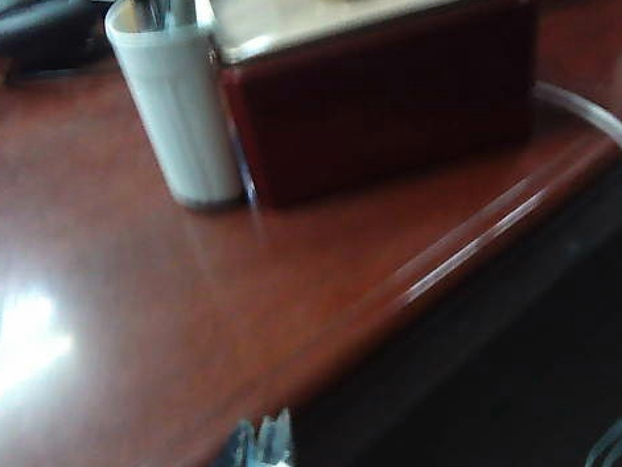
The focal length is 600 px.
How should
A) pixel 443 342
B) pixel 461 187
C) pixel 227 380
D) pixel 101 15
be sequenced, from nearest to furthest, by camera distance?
pixel 227 380, pixel 443 342, pixel 461 187, pixel 101 15

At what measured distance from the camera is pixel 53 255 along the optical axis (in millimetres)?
323

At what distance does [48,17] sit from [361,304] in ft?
1.332

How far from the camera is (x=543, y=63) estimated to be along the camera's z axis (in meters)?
0.389

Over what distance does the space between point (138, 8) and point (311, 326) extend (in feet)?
0.594

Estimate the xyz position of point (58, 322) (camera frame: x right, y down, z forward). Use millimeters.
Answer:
(-117, 41, 282)

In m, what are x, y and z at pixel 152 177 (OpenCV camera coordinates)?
(-0.097, -0.034, 0.366)

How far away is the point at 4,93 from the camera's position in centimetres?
51.9

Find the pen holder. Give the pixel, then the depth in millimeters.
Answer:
(177,107), 288 millimeters

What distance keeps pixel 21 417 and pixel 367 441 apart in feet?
0.462

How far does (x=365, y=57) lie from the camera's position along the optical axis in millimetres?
277

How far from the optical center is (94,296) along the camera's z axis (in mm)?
291

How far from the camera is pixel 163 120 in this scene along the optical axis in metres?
0.296

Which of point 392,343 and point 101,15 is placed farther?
point 101,15

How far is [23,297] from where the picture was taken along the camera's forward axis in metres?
0.300

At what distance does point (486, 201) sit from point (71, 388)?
0.204m

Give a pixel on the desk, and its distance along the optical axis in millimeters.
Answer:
(77, 285), 300 millimeters

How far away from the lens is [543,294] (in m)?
0.312

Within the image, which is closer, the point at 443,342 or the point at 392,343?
the point at 392,343
